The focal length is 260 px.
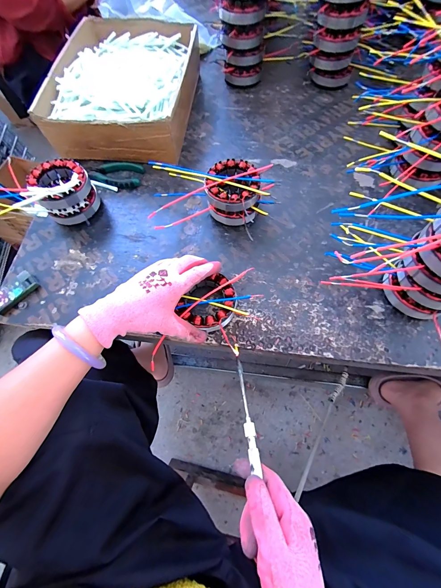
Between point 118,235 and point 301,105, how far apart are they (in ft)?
1.561

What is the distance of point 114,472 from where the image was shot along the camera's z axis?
1.108 ft

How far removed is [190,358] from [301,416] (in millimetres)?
396

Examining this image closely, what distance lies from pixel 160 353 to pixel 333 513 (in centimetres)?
47.9

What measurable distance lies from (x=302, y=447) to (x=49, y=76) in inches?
41.26

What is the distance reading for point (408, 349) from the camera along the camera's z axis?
0.354 meters

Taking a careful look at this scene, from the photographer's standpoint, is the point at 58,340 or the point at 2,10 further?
the point at 2,10

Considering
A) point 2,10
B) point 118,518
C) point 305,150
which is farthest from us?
point 2,10

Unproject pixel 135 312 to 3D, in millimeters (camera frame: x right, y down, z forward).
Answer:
(-95, 20, 297)

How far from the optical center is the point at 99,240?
0.443m

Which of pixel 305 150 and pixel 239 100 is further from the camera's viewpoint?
pixel 239 100

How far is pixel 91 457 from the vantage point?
1.043ft

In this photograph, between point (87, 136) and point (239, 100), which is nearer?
point (87, 136)

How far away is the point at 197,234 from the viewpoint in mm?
443

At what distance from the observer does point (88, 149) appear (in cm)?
48.8

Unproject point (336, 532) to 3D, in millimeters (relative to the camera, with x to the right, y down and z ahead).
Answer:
(166, 339, 377)

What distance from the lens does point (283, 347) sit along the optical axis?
362mm

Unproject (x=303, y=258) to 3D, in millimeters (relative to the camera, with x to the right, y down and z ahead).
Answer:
(131, -56, 417)

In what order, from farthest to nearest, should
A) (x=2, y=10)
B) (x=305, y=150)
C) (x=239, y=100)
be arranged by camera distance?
(x=2, y=10), (x=239, y=100), (x=305, y=150)

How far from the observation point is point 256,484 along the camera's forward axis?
26.1cm

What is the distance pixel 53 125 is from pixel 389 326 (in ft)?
1.993

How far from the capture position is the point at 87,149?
0.488 meters

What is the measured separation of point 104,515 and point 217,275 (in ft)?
1.068
